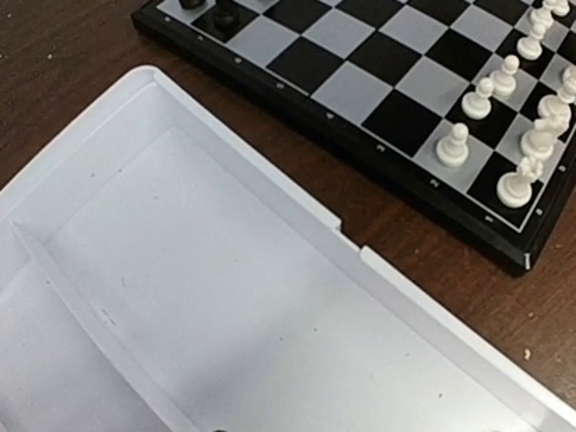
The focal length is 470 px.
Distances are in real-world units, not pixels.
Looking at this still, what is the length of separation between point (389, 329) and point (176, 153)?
14.2cm

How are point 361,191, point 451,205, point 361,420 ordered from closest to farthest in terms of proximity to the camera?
point 361,420 < point 451,205 < point 361,191

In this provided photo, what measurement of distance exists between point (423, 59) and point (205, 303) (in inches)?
6.90

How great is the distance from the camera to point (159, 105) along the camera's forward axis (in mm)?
234

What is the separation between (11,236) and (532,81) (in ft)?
0.965

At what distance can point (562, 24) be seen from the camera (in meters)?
0.257

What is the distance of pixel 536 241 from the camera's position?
20.1 centimetres

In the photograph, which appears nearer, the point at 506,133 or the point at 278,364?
the point at 278,364

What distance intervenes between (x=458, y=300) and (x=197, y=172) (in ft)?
0.478

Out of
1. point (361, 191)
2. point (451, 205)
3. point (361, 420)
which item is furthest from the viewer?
point (361, 191)

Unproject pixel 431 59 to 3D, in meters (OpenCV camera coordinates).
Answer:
(0.080, -0.090, 0.247)

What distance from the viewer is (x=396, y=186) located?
0.222m

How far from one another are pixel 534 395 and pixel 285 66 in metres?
0.204

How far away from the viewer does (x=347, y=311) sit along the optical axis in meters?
0.208

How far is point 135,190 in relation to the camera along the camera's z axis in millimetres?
241

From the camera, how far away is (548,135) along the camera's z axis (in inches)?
7.91

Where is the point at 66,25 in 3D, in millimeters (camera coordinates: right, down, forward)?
(-168, -138, 305)

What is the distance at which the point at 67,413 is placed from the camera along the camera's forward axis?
197 millimetres

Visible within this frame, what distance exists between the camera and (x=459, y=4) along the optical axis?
0.265 metres

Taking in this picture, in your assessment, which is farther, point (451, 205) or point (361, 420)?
point (451, 205)

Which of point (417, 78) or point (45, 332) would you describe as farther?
point (417, 78)

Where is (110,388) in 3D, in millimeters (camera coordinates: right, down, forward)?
(-85, 79, 201)

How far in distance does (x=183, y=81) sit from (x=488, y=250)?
0.197 metres
